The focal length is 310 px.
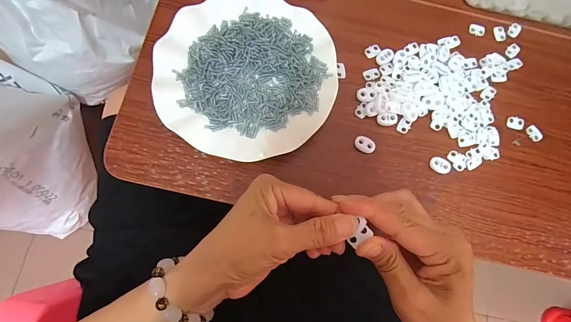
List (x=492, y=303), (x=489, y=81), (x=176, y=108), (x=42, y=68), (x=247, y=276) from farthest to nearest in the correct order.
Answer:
(x=492, y=303), (x=42, y=68), (x=489, y=81), (x=176, y=108), (x=247, y=276)

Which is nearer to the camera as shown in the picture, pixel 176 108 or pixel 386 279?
pixel 386 279

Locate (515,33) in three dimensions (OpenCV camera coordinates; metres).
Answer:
(0.280, -0.154, 0.373)

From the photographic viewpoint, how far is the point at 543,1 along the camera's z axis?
36.7 centimetres

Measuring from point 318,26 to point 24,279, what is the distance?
0.94m

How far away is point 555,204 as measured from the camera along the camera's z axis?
13.09 inches

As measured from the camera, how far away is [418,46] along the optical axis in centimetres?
36.3

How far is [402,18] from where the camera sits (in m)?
0.38

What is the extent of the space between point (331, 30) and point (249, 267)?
0.961ft

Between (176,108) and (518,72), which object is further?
(518,72)

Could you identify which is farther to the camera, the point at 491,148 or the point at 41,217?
the point at 41,217

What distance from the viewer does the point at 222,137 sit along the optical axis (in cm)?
31.7

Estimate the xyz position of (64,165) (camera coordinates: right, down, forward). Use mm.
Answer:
(-475, 12, 684)

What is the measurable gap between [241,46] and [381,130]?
0.582 ft

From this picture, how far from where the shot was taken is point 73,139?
0.70 meters

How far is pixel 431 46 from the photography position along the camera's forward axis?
0.36 m

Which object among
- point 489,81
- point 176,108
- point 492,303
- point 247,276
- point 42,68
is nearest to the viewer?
point 247,276

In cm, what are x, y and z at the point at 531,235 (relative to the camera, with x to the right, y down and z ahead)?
(26.7, 8.1, 32.4)

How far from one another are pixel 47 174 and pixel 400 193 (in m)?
0.71

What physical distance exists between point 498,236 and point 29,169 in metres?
0.82

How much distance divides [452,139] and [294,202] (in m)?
0.22

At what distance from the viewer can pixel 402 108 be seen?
335mm

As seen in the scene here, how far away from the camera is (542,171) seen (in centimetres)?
33.9
